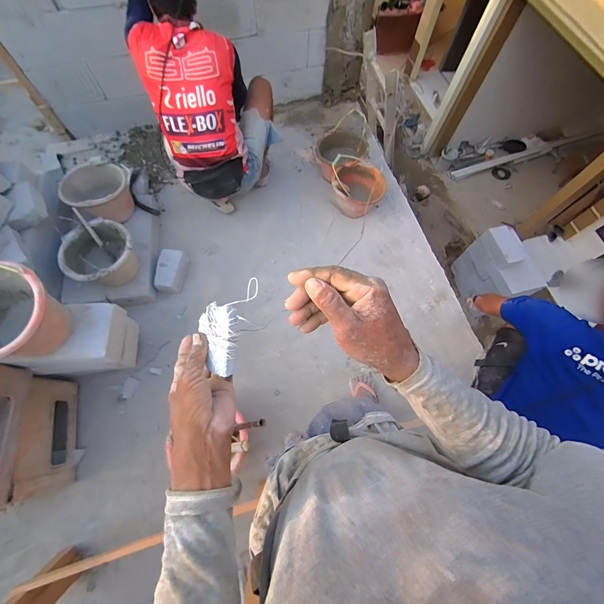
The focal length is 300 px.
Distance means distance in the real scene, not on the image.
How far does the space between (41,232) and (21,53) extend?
1.040 m

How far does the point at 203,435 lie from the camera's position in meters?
0.314

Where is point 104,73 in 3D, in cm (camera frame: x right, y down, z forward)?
(-116.4, -134.7, 176.9)

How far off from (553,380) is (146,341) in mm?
1626

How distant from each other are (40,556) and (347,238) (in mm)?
1904

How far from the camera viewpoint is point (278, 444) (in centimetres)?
131.7

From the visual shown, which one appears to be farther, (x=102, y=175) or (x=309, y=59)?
(x=309, y=59)

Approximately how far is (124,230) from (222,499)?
1.380 m

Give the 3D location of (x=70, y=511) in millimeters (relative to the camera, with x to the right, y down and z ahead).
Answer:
(-917, 829, 1186)

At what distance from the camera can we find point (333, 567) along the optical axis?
215 mm

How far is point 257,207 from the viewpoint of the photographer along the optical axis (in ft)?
5.997

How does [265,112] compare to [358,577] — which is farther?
[265,112]

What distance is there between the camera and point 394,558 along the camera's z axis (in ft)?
0.665

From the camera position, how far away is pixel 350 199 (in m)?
1.616

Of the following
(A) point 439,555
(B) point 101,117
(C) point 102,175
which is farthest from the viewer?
(B) point 101,117

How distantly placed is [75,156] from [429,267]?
2.347m

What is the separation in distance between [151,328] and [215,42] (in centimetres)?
126.6

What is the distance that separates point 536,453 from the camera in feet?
1.018

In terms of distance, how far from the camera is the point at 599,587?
14.9 centimetres

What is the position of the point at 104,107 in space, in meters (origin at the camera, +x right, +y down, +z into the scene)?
(-1.263, -1.245, 1.915)

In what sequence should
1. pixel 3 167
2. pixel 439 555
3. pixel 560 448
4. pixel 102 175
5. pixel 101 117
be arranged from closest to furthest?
1. pixel 439 555
2. pixel 560 448
3. pixel 3 167
4. pixel 102 175
5. pixel 101 117

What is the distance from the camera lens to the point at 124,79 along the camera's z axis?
184.0 cm

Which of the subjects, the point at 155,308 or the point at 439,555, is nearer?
the point at 439,555
